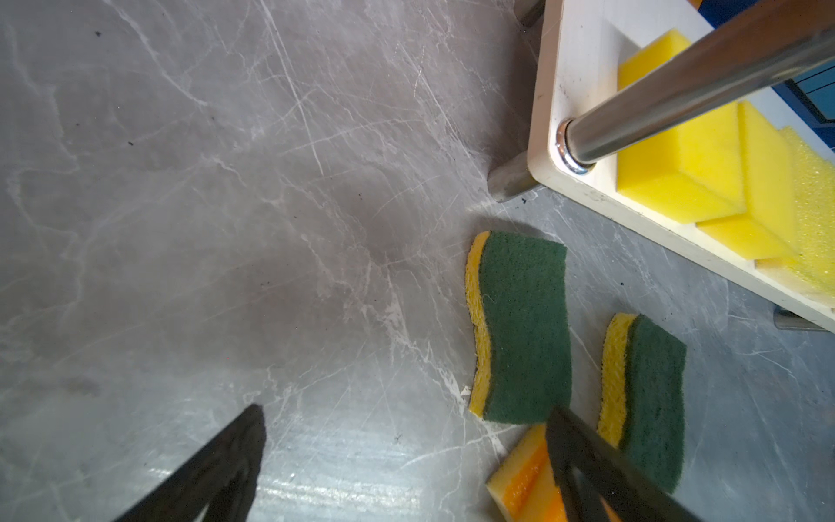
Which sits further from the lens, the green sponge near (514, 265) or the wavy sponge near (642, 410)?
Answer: wavy sponge
